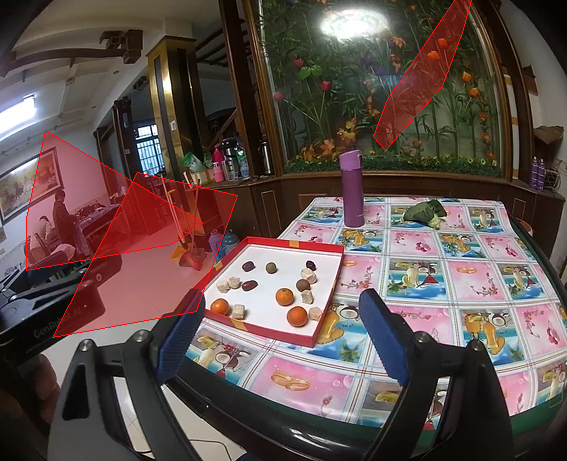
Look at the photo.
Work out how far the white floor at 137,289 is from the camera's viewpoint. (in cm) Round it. 182 cm.
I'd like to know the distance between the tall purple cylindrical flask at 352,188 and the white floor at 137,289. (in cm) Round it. 219 cm.
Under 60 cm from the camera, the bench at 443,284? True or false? True.
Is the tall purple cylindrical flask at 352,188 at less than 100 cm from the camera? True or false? True.
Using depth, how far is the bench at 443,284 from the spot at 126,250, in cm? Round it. 377 cm.
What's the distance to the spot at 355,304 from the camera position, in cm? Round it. 35 cm.
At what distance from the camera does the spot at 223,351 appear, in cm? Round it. 29 cm.
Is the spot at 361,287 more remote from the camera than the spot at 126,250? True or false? False.
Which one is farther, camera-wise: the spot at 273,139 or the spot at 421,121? The spot at 273,139.
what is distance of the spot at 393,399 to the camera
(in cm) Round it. 18 cm.
